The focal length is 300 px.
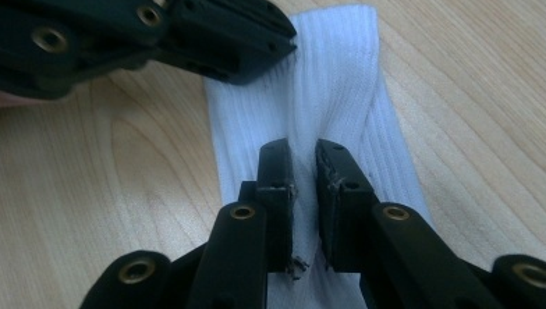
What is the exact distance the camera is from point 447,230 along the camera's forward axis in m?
0.106

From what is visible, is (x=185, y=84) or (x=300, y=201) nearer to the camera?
(x=300, y=201)

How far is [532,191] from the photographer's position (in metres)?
0.107

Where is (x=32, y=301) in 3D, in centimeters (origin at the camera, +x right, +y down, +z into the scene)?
(-9.0, 5.5, 11.3)

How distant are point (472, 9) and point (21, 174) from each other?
0.208 meters

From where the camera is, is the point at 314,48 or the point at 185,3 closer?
the point at 185,3

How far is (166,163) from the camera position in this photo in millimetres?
124

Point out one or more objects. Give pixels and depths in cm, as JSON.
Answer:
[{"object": "white sock", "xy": [325, 91], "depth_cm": 10.1}]

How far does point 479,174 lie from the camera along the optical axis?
110 millimetres

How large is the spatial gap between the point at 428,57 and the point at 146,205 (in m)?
0.130

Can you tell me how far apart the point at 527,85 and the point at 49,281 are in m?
0.199

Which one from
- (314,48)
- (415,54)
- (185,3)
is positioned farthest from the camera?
(415,54)

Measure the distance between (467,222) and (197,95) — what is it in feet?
0.379

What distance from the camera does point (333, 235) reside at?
74 millimetres

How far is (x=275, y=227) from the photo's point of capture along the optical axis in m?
0.073

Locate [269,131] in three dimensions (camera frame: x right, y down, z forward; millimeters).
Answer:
(-1, -8, 106)

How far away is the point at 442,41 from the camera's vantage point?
0.127 meters

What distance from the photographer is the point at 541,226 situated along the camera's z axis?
10.3cm
